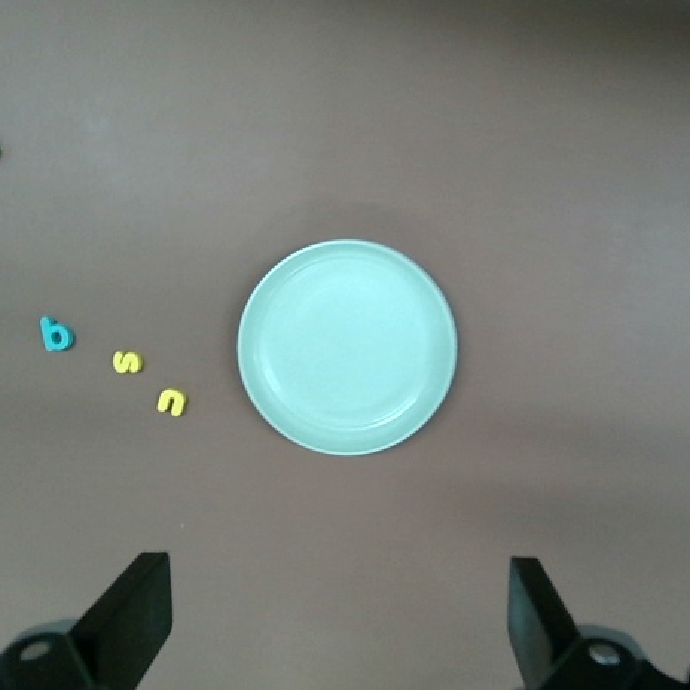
How far ahead of the fingertips, along the approach axis, is the blue plate at x=347, y=342 (cm)? Just the number.
38.8
